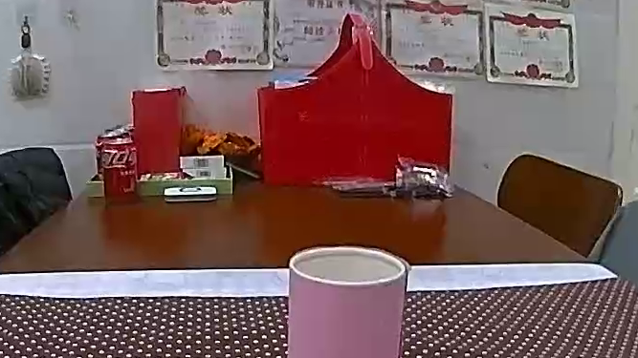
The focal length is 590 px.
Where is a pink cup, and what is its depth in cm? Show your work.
Location: (344, 291)
Endpoints: (288, 336), (401, 337)
Size in pixels = √((401 - 288)² + (337 - 336)²) = 113 px
Real size ≈ 7.7 cm
Depth = focal length · real size / size in pixels = 590 · 7.7 / 113 = 40.2 cm
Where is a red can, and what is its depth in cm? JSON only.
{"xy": [116, 145], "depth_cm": 107.2}
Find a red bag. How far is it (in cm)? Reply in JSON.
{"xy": [344, 123], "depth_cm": 120.1}
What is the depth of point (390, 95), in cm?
117.5
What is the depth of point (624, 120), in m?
1.414
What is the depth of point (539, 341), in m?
0.509
